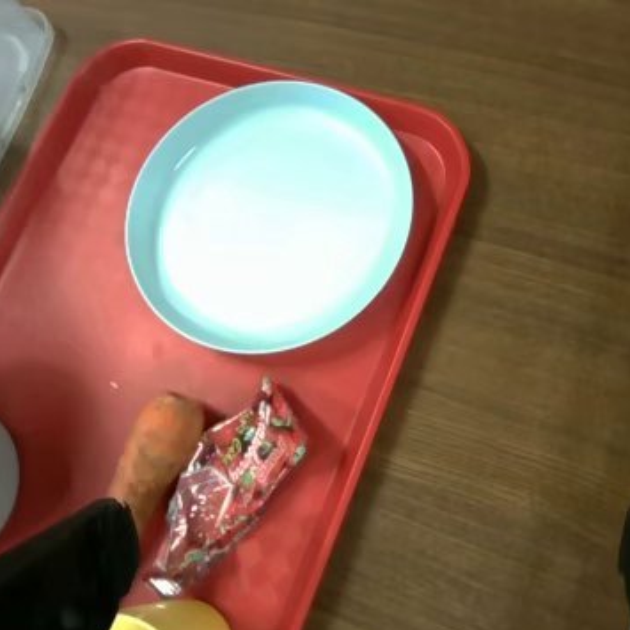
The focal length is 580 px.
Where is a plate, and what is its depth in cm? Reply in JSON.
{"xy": [270, 206], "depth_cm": 37.9}
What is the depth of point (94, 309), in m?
0.380
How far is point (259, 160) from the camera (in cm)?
38.9
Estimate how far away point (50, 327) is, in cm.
38.1
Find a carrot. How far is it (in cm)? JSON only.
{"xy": [169, 423], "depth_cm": 31.4}
